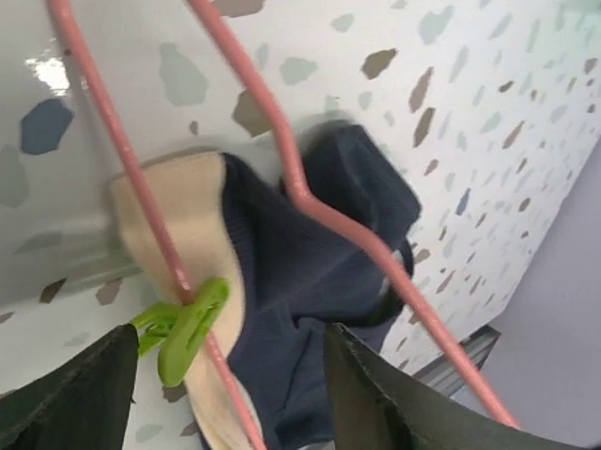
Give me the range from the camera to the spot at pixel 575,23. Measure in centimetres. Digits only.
32.4
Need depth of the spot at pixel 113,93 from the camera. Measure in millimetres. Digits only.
136
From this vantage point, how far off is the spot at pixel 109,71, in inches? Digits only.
5.2
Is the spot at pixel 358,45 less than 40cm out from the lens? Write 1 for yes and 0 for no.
1
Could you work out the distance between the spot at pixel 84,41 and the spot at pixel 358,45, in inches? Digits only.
4.2
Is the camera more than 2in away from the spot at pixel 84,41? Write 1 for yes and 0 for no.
1
